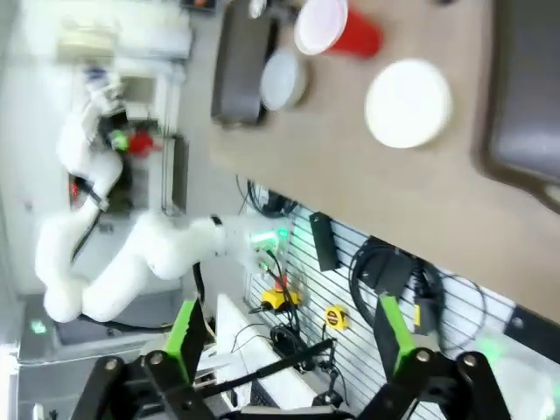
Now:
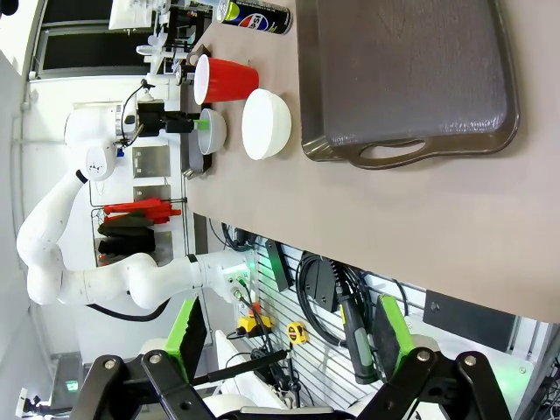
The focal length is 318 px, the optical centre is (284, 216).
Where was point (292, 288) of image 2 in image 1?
[340, 271]
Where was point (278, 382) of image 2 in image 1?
[301, 362]
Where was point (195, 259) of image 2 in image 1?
[220, 222]
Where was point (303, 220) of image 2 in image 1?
[428, 225]
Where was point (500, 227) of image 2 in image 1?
out of view
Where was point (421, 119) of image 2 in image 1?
out of view
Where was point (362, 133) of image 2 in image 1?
[545, 166]
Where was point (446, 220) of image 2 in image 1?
out of view
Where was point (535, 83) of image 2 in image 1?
out of view
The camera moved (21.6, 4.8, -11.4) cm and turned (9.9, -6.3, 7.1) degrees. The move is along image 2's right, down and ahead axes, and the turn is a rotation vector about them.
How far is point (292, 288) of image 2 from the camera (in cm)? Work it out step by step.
Same point in image 1: (340, 271)
Lens distortion: small
With the camera's turn undone = (340, 271) rotated by (-9.9, 6.3, -7.1) degrees = (391, 322)
Disparity in x = 391 − 292 = 99 px
Pixels from centre = 391 − 284 = 107 px
Depth = (focal length × move right − pixels from centre × move ahead) ÷ disparity = (318 × 21.6 − 107 × (-11.4)) ÷ 99 = (6868.8 − (-1219.8)) ÷ 99 = 8088.6 ÷ 99 = 81.7 cm
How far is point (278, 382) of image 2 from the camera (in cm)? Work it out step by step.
Same point in image 1: (301, 362)
Lens distortion: too large to triangulate
Depth by eye ≈ 89.3 cm
